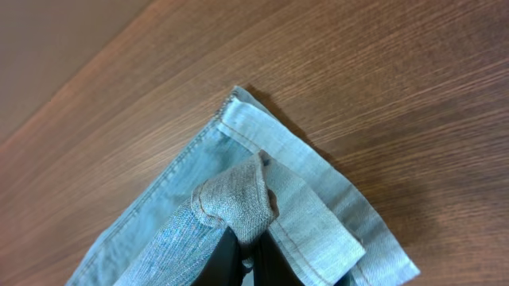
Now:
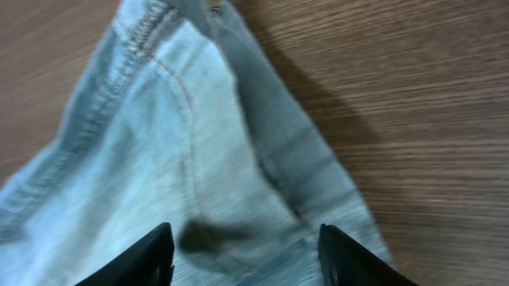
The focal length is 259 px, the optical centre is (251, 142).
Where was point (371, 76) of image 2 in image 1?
[341, 111]
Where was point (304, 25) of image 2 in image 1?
[292, 89]
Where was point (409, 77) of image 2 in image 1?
[364, 106]
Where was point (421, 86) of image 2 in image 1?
[373, 110]
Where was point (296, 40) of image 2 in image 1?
[289, 99]
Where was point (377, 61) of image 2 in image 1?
[342, 101]
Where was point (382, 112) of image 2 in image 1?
[354, 131]
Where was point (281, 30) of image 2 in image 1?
[279, 95]
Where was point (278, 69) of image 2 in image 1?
[283, 119]
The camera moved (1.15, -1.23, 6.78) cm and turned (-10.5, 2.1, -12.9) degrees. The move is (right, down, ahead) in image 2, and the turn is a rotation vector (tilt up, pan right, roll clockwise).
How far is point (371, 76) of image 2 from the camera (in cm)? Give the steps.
Match in image 1: (341, 111)
Lens distortion: small
With the camera's turn undone = (341, 111) rotated by (10.5, -2.1, 12.9) degrees = (343, 83)
Shift in x = 343 − 371 = -28 px
Pixels from centre = 343 − 251 = 92 px
Depth = (focal length × move right − pixels from centre × move ahead) ÷ shift = (259 × 1.15 − 92 × 6.78) ÷ (-28) = (297.85 − 623.76) ÷ (-28) = -325.91 ÷ (-28) = 11.6 cm
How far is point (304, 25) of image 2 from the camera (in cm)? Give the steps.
Match in image 1: (292, 89)
Lens distortion: small
With the camera's turn undone = (292, 89) rotated by (10.5, -2.1, 12.9) degrees = (301, 48)
Shift in y = 48 − 25 = 23 px
Pixels from centre = 48 − 142 = -94 px
Depth = (focal length × move down − pixels from centre × move ahead) ÷ shift = (259 × (-1.23) − (-94) × 6.78) ÷ 23 = (-318.57 − (-637.32)) ÷ 23 = 318.75 ÷ 23 = 13.9 cm
